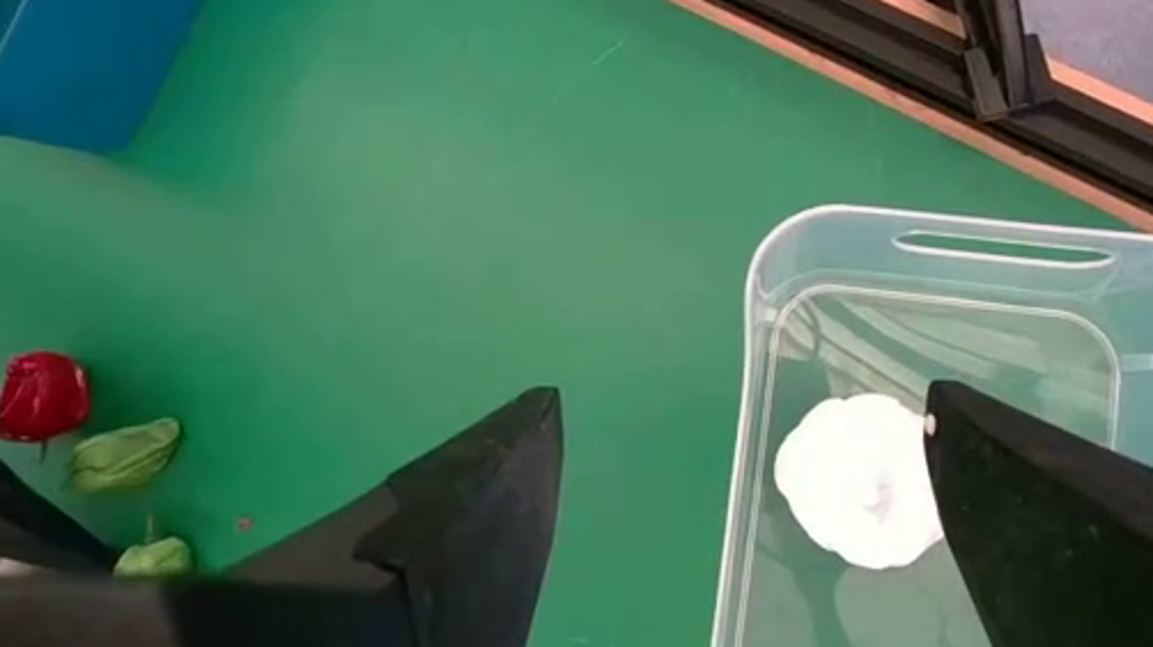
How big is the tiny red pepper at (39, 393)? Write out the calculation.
Physical size ≈ 3.4 cm
Endpoints: (39, 352), (39, 441)
Size in the image = 441 - 352 = 89 px
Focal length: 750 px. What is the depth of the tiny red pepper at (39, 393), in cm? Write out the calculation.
Distance = focal length × physical size / size in the image = 750 × 3.4 / 89 = 28.7 cm
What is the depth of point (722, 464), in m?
0.265
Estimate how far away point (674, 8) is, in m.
0.291
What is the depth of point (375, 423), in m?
0.285
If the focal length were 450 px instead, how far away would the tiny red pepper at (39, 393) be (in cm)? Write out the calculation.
Distance = focal length × physical size / size in the image = 450 × 3.4 / 89 = 17.2 cm
